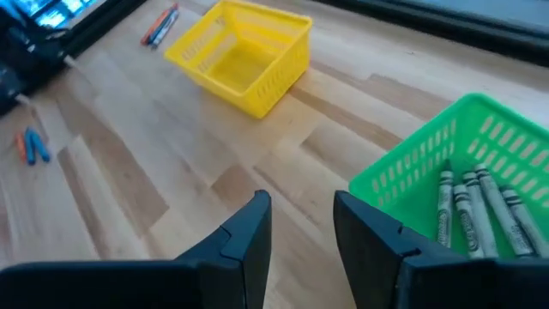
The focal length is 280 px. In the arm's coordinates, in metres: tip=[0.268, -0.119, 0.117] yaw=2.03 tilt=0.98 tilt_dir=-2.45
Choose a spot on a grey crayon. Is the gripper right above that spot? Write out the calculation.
Grey crayon: at (515, 204)
Going straight down, the gripper lands at: (349, 265)
Gap right in the picture ≈ 0.117 m
Gap up in the picture ≈ 0.029 m
Picture right, in the arm's axes = (cos(yaw), sin(yaw)) = (cos(2.03), sin(2.03)) = (-0.443, 0.896)
Picture up, in the arm's axes = (-sin(yaw), cos(yaw)) = (-0.896, -0.443)
Move = gap right · picture right + gap up · picture up = 0.117 · (-0.443, 0.896) + 0.029 · (-0.896, -0.443) = (-0.078, 0.092) m
Target = tip + move = (0.268, -0.119) + (-0.078, 0.092) = (0.190, -0.027) m
Distance to move = √((-0.078)² + 0.092²) = 0.121 m
Lined up (within 0.02 m)? 0.121 ≥ 0.02, so no
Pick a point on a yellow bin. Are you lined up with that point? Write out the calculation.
Yellow bin: at (241, 52)
Going straight down, the gripper lands at: (349, 265)
Gap right in the picture ≈ -0.107 m
Gap up in the picture ≈ 0.278 m
Picture right, in the arm's axes = (cos(yaw), sin(yaw)) = (cos(2.03), sin(2.03)) = (-0.443, 0.896)
Picture up, in the arm's axes = (-sin(yaw), cos(yaw)) = (-0.896, -0.443)
Move = gap right · picture right + gap up · picture up = -0.107 · (-0.443, 0.896) + 0.278 · (-0.896, -0.443) = (-0.202, -0.219) m
Target = tip + move = (0.268, -0.119) + (-0.202, -0.219) = (0.066, -0.338) m
Distance to move = √((-0.202)² + (-0.219)²) = 0.298 m
Lined up (within 0.02 m)? 0.298 ≥ 0.02, so no
